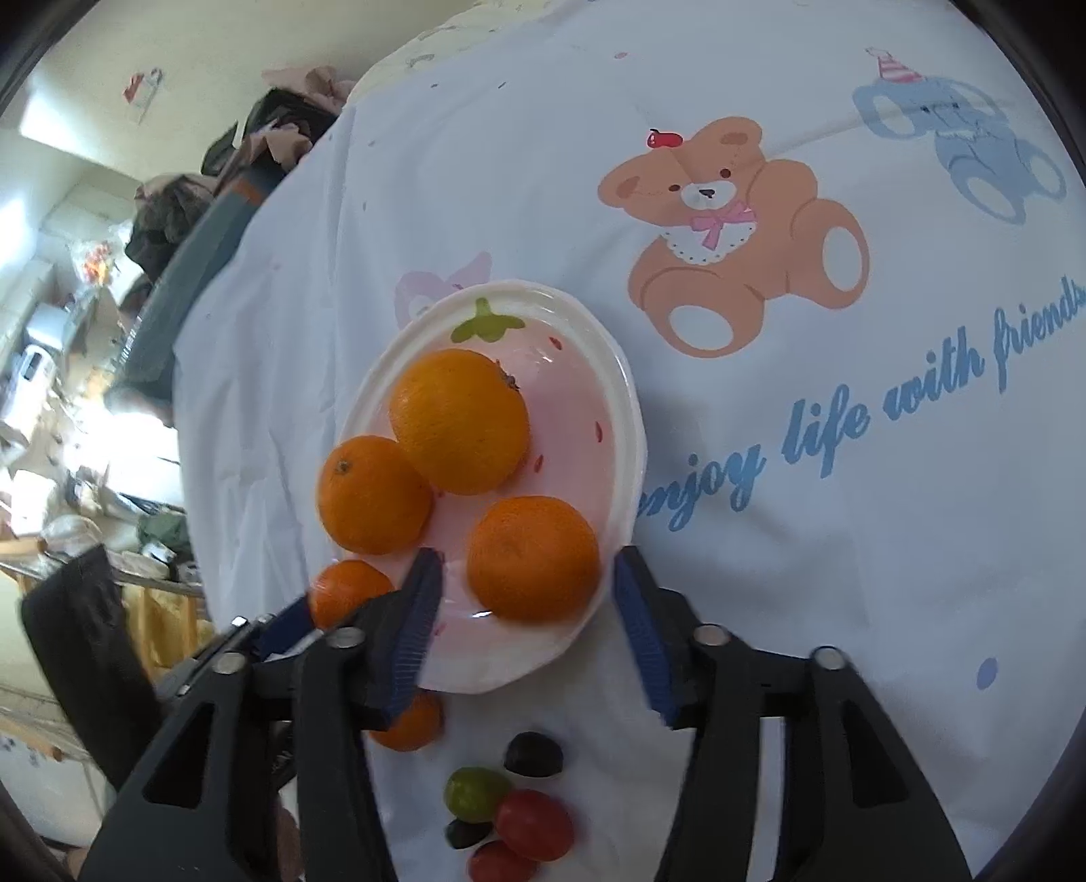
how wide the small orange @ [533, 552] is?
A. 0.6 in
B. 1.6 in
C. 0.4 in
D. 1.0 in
B
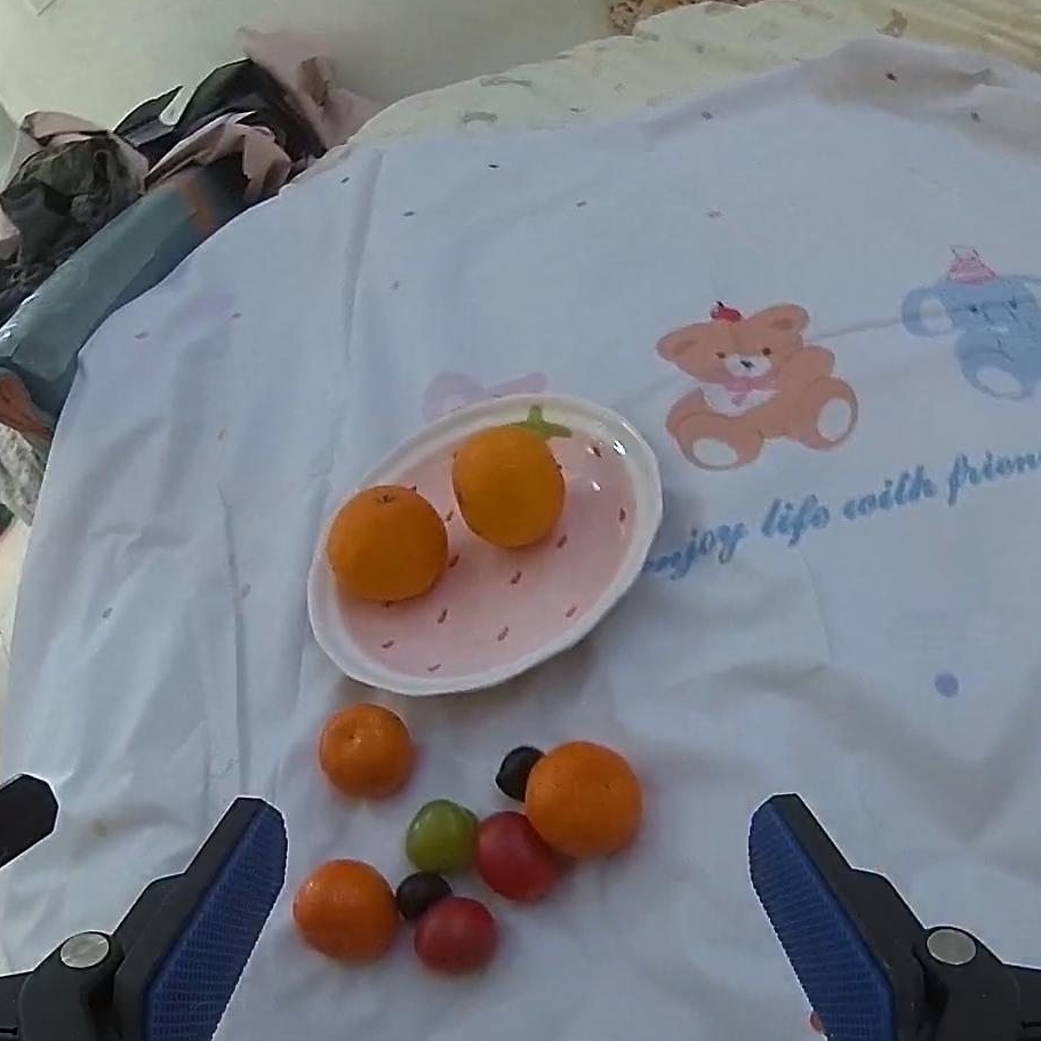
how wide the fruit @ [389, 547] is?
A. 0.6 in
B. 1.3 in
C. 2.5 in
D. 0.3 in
C
